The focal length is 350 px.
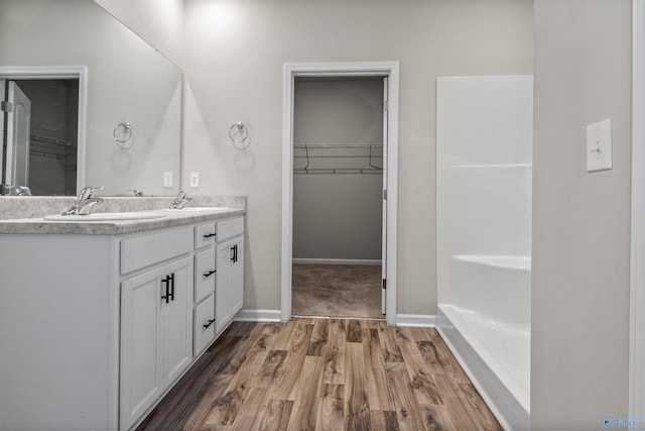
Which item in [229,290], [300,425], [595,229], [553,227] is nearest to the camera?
[595,229]

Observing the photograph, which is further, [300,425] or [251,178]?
[251,178]

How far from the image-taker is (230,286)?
2396 millimetres

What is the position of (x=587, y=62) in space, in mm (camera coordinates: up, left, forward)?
(374, -647, 858)

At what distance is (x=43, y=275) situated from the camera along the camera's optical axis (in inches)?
47.0

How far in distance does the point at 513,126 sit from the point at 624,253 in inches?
82.7

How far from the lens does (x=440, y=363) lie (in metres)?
2.03

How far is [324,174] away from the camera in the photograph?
517 centimetres

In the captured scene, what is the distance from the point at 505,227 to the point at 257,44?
2326 mm

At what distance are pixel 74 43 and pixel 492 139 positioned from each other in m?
2.61

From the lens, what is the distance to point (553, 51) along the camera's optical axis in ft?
3.29

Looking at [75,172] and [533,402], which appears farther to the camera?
[75,172]

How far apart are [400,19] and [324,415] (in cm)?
268

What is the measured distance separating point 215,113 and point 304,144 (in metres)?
2.46

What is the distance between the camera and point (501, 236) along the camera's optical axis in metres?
2.57

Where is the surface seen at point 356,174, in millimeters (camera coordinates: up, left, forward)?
(602, -492, 5121)

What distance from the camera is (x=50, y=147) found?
1.60 m

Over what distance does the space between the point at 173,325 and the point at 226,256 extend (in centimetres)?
75

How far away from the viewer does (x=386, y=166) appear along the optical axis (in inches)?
106

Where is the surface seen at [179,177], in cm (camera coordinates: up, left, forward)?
(30, 112, 276)

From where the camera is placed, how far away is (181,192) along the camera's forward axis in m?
2.63

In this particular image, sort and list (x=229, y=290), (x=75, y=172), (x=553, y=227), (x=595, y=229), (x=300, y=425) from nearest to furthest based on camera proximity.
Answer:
(x=595, y=229) < (x=553, y=227) < (x=300, y=425) < (x=75, y=172) < (x=229, y=290)

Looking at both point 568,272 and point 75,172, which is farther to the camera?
point 75,172
